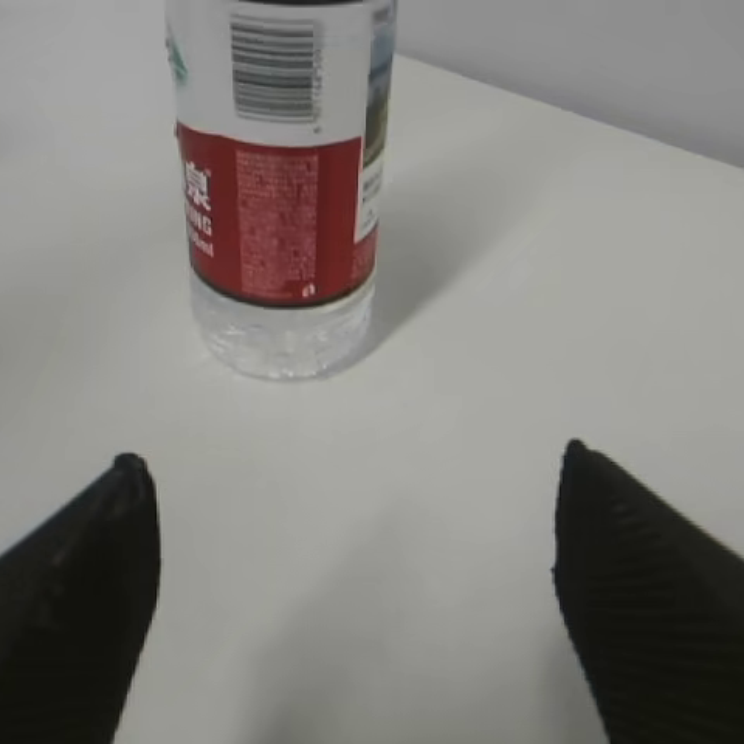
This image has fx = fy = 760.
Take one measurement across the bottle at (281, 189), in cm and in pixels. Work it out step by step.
Actual size ≈ 5.7 cm
Endpoints: (183, 189), (380, 189)
Size in the image = 380 − 183 = 197 px
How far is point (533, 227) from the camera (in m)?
0.343
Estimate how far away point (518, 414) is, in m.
0.250
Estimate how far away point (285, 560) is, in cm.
20.3
